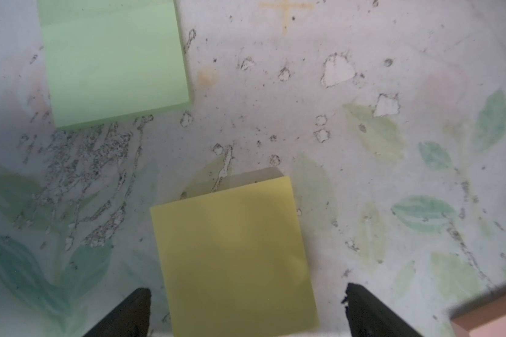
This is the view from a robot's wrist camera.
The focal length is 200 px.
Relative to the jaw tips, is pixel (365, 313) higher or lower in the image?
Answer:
lower
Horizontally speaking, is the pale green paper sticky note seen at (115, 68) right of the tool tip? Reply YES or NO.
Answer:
NO
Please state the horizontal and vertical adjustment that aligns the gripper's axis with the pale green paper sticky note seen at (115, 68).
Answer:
left by 3.0 in and up by 3.4 in
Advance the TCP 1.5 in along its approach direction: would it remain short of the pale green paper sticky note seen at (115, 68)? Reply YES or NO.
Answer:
YES
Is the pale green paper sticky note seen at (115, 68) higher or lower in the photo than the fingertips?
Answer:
higher
